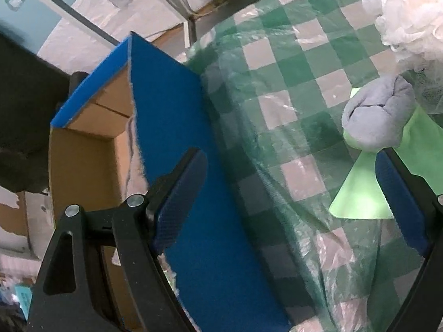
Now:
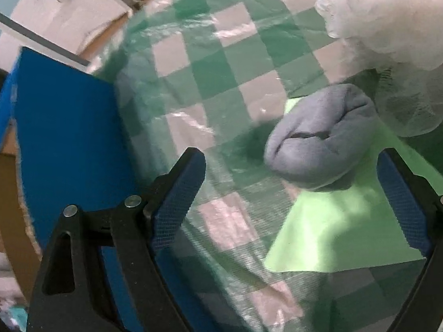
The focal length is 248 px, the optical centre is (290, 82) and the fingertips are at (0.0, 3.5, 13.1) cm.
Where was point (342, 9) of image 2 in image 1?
[393, 25]
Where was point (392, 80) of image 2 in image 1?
[425, 76]
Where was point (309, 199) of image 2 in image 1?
[366, 160]
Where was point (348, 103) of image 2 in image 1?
[396, 87]
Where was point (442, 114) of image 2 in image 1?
out of view
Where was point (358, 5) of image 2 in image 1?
[403, 23]
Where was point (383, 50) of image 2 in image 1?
[418, 52]
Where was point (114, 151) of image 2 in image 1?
[204, 126]
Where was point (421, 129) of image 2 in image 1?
out of view
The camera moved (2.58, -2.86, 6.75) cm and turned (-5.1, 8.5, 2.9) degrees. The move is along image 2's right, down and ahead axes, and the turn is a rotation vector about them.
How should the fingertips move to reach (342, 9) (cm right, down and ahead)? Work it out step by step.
Same point in image 1: (393, 25)
Lens distortion: too large to triangulate
Estimated depth ≈ 12.2 cm
Right of the camera ≈ 2.7 cm
Down from the camera ≈ -3.7 cm
From the fingertips = (right, down, depth) - fingertips = (2.7, -3.7, 12.2) - (0.0, 3.5, 13.1) = (2.7, -7.2, -0.9) cm
Between the fingers? no
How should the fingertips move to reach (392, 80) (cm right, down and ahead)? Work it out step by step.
Same point in image 1: (425, 76)
Lens distortion: noticeable, but triangulation still works here
Corrected for the turn = (425, 76) rotated by (5.1, -8.5, -2.9) degrees = (380, 49)
Parallax in y = 49 - 80 = -31 px
Pixels from centre = 49 - 82 = -33 px
Depth = (focal length * move down - pixels from centre * move ahead) / parallax = (248 * (-2.86) - (-33) * 6.75) / (-31) = (-709.28 - (-222.75)) / (-31) = -486.53 / (-31) = 15.7 cm
Right of the camera ≈ 6.9 cm
Down from the camera ≈ -0.1 cm
From the fingertips = (right, down, depth) - fingertips = (6.9, -0.1, 15.7) - (0.0, 3.5, 13.1) = (6.9, -3.6, 2.6) cm
Between the fingers? no
